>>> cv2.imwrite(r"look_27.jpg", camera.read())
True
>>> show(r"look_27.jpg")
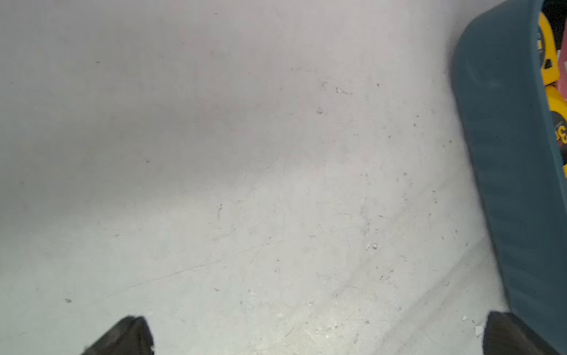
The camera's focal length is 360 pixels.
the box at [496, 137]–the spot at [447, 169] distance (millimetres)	39
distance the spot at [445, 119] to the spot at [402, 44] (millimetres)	55
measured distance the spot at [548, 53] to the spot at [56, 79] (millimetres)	268
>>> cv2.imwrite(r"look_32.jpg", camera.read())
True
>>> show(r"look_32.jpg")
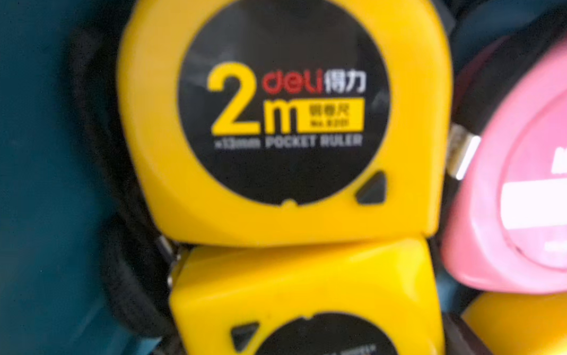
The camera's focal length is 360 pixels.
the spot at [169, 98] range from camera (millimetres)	62
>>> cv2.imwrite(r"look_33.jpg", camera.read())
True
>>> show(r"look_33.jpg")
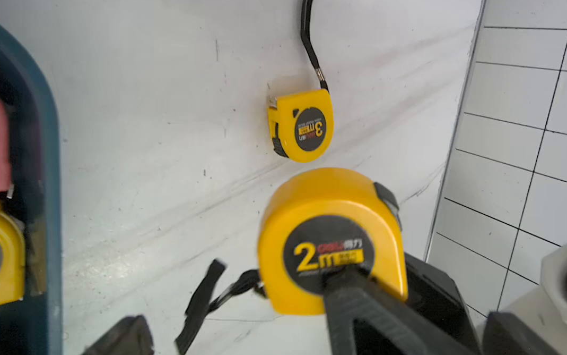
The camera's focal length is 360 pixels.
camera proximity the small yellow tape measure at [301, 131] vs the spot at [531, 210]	small yellow tape measure at [301, 131]
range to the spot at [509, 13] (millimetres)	512
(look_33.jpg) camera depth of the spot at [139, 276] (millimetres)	272
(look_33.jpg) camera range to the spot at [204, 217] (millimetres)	291
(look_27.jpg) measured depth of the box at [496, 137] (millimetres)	194
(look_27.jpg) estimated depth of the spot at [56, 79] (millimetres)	143
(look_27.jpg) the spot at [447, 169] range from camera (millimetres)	228
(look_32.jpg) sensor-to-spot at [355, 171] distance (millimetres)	67
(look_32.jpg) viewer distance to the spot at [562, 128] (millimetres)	74
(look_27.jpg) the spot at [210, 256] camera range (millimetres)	173
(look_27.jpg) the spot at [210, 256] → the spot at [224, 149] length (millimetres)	47
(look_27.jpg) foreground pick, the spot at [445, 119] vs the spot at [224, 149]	spot at [224, 149]
